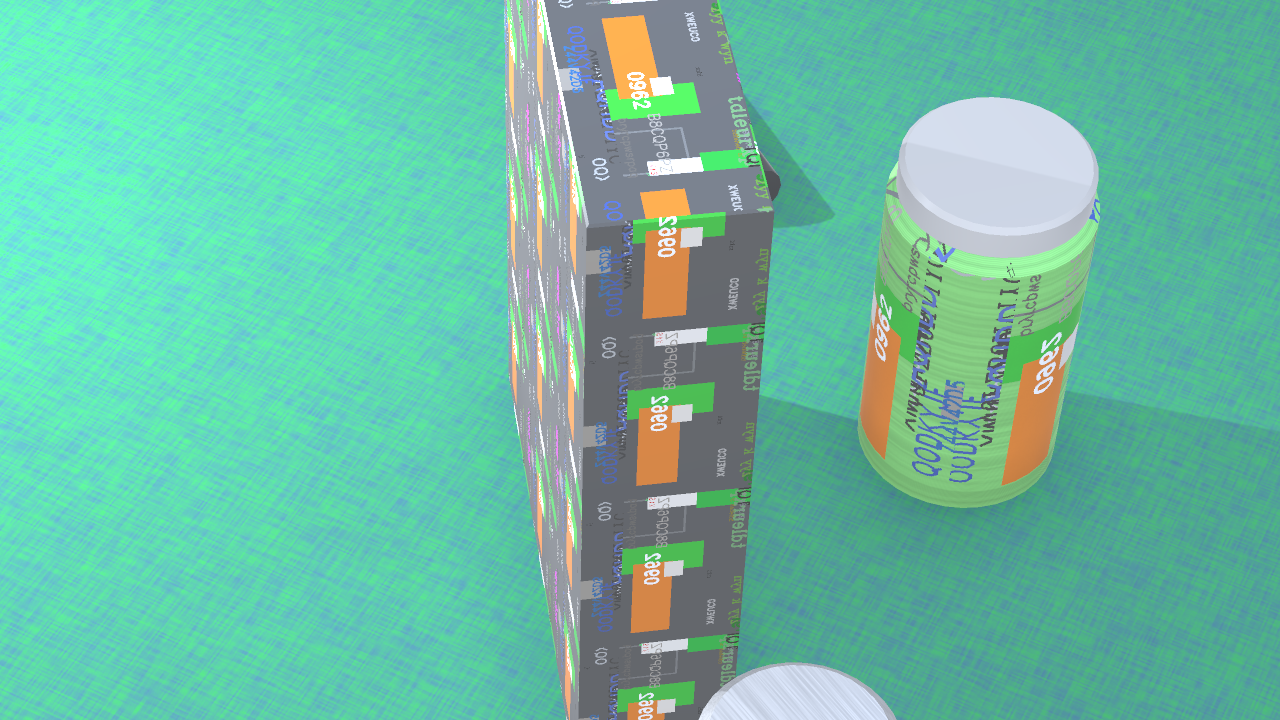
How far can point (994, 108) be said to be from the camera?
105.1 cm

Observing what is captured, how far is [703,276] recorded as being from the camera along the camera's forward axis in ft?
2.777

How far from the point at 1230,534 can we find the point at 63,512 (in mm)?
448

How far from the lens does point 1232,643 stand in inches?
42.58

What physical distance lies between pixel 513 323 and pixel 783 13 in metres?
0.274

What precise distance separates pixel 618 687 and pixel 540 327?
0.414ft

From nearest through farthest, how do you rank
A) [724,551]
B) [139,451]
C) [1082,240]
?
[724,551] < [1082,240] < [139,451]

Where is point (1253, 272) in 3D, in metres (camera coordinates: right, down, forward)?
(0.257, -0.037, 1.213)

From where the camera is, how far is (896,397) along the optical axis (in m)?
1.088

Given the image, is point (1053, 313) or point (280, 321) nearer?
point (1053, 313)

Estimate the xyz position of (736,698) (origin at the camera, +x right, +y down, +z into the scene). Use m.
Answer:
(0.030, 0.106, 0.909)

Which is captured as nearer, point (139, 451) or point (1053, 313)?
point (1053, 313)

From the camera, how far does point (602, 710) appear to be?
99.9cm

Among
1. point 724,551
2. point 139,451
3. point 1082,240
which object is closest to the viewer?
point 724,551

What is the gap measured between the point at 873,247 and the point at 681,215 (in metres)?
0.399

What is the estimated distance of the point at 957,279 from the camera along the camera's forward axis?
1026mm

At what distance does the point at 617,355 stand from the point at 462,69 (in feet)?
1.460

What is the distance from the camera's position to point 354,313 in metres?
1.184

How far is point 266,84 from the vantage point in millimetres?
1276

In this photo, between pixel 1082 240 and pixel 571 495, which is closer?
pixel 571 495

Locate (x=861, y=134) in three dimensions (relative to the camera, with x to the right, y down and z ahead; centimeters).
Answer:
(9.7, -9.8, 126.4)

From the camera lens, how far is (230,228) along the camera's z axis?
47.85 inches

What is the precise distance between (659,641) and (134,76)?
439 millimetres
